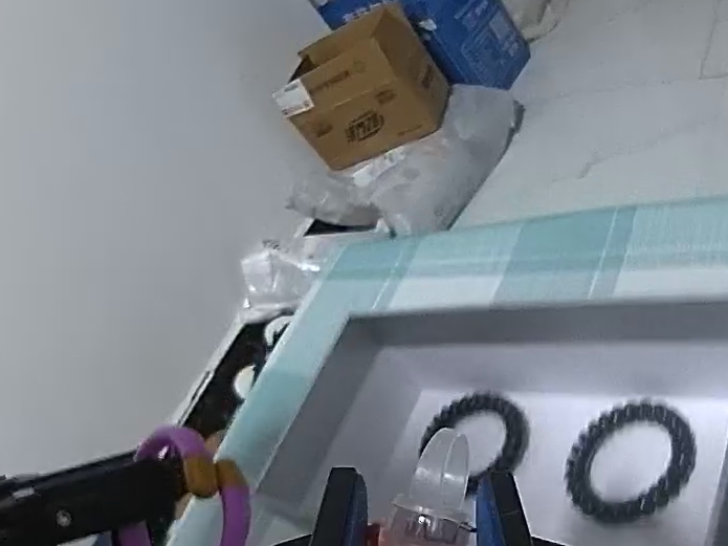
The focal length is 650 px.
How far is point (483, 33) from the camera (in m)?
1.312
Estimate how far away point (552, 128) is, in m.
1.209
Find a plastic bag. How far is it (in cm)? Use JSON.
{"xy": [419, 183], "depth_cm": 112.8}
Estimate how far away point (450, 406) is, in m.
0.301
